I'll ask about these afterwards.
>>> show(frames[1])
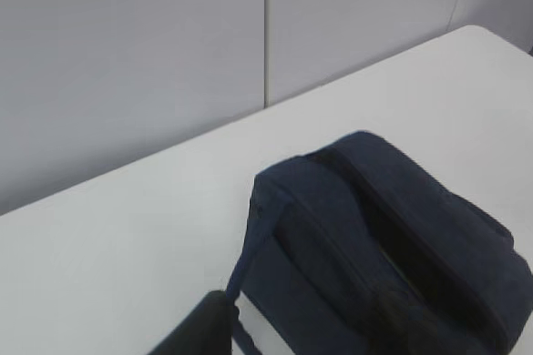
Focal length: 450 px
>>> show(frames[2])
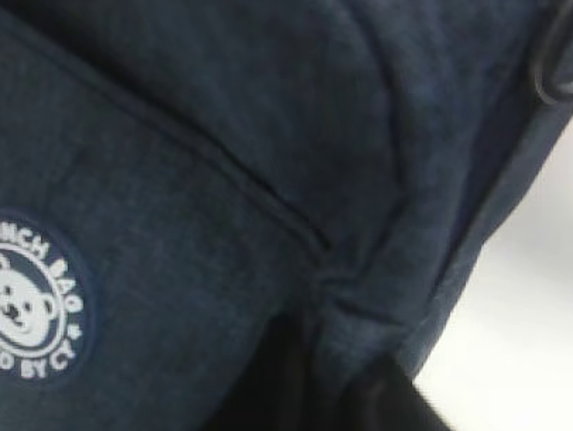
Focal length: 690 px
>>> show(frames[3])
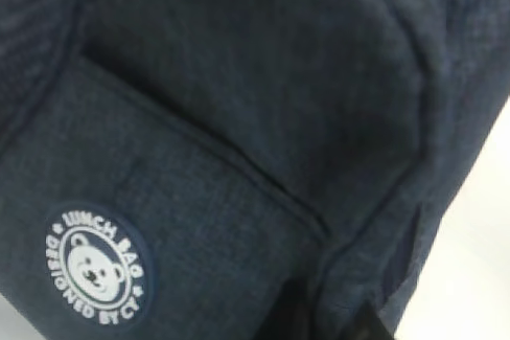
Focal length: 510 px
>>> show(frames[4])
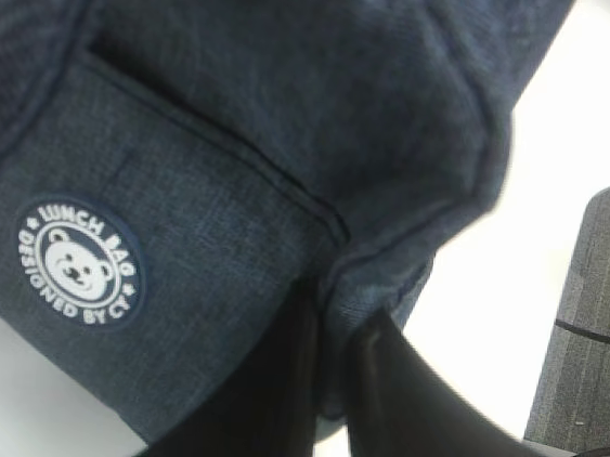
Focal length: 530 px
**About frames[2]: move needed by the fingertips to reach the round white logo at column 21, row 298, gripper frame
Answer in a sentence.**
In gripper coordinates, the offset from the fingertips to the round white logo at column 21, row 298 is 2.3 inches left, 0.2 inches up and 0.6 inches forward.

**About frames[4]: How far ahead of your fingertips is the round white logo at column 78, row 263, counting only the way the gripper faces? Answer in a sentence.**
Counting only the direction the gripper points, the round white logo at column 78, row 263 is ahead of the jaw tips by 0.6 inches.

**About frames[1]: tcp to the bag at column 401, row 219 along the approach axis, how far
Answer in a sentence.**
Looking down the gripper's axis, the fingertips are behind the bag at column 401, row 219 by 8.3 inches.

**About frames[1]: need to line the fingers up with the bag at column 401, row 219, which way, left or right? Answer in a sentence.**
To reach the bag at column 401, row 219, the hand has to go right.

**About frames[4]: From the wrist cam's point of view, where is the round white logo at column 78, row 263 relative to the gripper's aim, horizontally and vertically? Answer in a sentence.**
The gripper is lined up with the round white logo at column 78, row 263 once it moves 2.5 inches left and 0.2 inches up.

